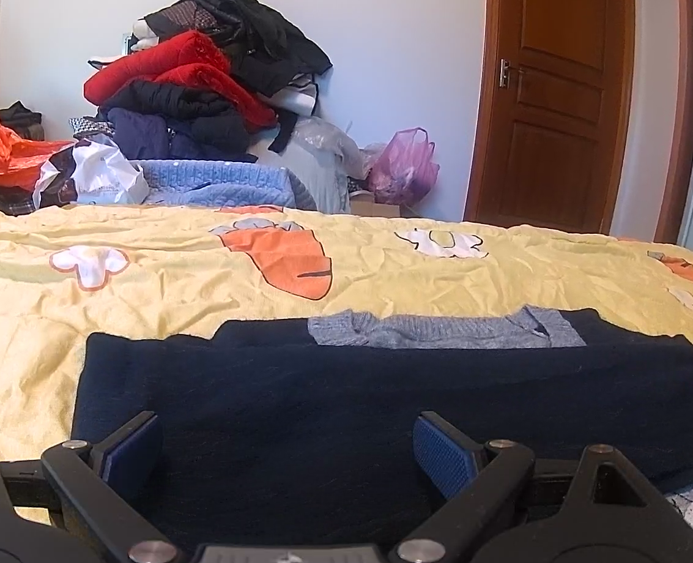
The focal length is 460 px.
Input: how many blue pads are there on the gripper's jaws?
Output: there are two blue pads.
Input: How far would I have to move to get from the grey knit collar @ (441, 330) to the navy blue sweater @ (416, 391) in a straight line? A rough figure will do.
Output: 0.1 m
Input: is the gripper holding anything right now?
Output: no, its jaws are open over the dark garment with nothing gripped between them.
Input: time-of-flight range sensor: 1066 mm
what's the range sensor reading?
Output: 1066 mm
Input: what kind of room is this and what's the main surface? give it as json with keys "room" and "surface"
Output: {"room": "bedroom", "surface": "bed"}
